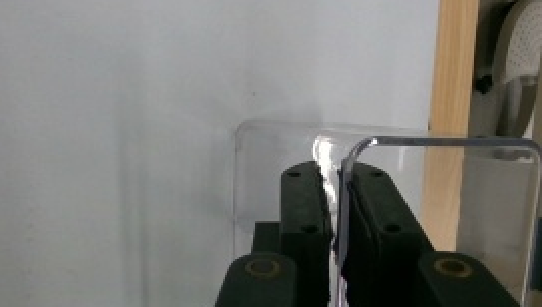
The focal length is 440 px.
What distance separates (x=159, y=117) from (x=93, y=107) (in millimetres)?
24

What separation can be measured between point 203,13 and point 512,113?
6.484ft

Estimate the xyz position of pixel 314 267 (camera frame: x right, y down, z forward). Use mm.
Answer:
(8, 21, 81)

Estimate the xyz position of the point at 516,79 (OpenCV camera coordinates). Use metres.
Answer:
(0.979, -0.296, 1.690)

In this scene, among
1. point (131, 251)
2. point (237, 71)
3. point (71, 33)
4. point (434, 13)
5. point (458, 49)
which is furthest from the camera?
point (458, 49)

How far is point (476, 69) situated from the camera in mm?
1588

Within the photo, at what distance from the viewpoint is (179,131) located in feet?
0.566

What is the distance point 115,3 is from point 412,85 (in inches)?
7.21

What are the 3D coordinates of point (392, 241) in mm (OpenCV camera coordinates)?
(22, 16, 78)

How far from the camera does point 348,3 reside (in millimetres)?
224

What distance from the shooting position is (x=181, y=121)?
0.173 meters

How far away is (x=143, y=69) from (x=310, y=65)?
0.084 metres

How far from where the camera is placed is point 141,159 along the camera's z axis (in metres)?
0.164

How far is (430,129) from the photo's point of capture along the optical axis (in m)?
0.330

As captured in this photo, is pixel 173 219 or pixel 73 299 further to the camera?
pixel 173 219

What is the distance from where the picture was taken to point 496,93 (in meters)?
1.719

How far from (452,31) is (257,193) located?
0.237 metres

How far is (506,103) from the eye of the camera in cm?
178.4

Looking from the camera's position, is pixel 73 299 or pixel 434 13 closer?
pixel 73 299

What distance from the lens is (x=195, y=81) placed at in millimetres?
175

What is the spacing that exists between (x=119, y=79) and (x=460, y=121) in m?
0.294

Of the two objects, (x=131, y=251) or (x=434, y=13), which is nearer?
(x=131, y=251)

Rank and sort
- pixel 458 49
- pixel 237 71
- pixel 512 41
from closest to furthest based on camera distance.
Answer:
pixel 237 71 → pixel 458 49 → pixel 512 41
